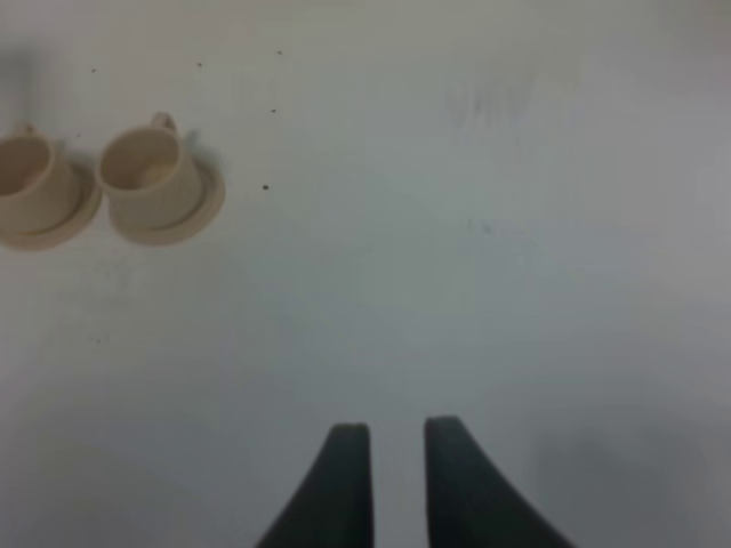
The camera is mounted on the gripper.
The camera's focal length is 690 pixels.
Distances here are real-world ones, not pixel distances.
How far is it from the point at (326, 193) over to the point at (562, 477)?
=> About 0.230 metres.
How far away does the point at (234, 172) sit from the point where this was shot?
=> About 0.475 metres.
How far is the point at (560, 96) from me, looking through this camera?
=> About 0.487 metres.
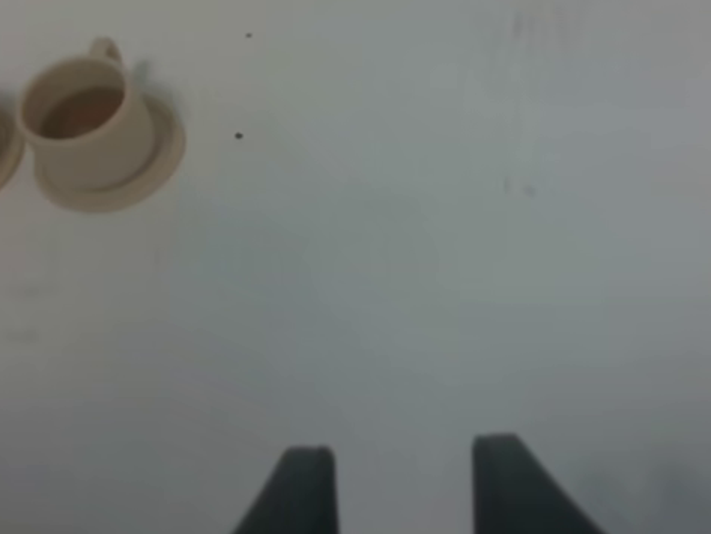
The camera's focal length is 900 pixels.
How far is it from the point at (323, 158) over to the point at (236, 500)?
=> About 0.175 metres.
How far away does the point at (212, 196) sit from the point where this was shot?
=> About 0.445 metres.
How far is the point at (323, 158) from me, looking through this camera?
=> About 0.452 metres.
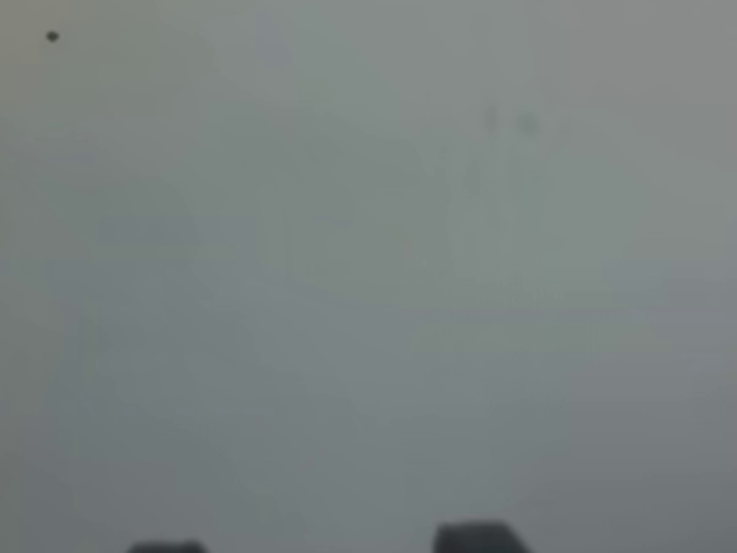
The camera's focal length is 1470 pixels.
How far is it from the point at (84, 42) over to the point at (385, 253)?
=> About 0.123 metres.
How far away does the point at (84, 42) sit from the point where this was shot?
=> About 0.453 metres.
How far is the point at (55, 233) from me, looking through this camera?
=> About 0.416 metres.
